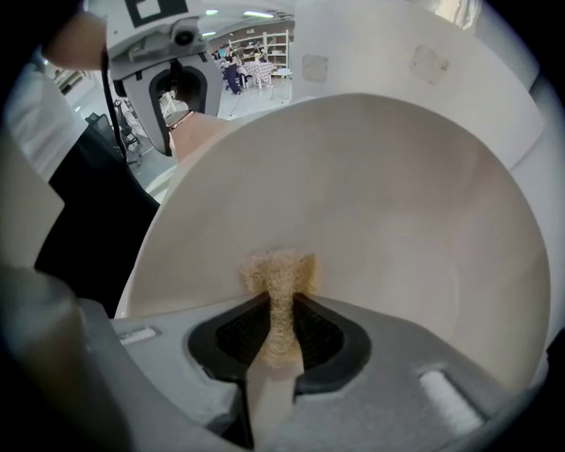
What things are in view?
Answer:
A gripper holding a tan bristly item, a large white curved surface, a second gripper-like device, a person's arm and dark clothing, and shelves in the background.
What's the z-distance of the tan scrub sponge at pixel (278, 274) from the camera, in cm?
Answer:
11.3 cm
Which sits in front relative to the camera, the spot at (243, 297) or the spot at (242, 340)?
Answer:
the spot at (242, 340)
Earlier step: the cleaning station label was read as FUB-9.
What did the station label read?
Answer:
FUB-9
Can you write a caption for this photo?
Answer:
A gripper presses a tan scrubber against a smooth white curved surface in a bright room.
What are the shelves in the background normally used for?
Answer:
They are normally used for storing or displaying things.
